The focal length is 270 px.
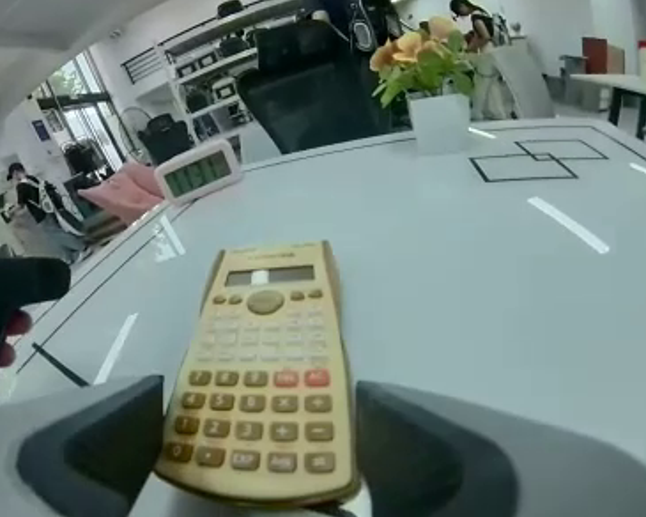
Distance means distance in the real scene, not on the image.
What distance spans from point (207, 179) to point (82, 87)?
6184mm

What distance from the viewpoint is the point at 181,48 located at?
2346 mm

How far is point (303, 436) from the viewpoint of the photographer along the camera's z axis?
3.15 inches

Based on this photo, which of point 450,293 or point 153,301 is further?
point 153,301

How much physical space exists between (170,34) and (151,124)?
280.7 cm

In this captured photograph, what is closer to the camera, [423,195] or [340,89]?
[423,195]

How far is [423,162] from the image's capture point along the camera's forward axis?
0.30m

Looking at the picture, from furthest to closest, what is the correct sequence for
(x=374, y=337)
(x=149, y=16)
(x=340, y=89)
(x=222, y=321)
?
(x=149, y=16) → (x=340, y=89) → (x=374, y=337) → (x=222, y=321)

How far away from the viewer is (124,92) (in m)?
3.67

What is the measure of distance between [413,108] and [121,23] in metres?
4.34

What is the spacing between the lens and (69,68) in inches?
117.74

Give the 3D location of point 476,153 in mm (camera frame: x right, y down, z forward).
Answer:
(182, -119, 291)

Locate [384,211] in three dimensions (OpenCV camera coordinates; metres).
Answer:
(0.055, -0.041, 0.235)

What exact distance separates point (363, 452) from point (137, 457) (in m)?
0.07

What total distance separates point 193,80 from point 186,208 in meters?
3.20

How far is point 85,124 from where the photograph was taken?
3.58 metres

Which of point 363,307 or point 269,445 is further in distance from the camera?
point 363,307

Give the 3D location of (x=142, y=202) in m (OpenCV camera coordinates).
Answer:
(-0.954, -0.306, 1.203)

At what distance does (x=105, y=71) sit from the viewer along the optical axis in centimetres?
337.2

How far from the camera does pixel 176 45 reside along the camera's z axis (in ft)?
7.30

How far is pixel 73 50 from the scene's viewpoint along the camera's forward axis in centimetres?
201.2

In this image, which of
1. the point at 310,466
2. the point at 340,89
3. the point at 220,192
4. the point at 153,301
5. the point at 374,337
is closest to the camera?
the point at 310,466

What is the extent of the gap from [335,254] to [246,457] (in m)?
0.15
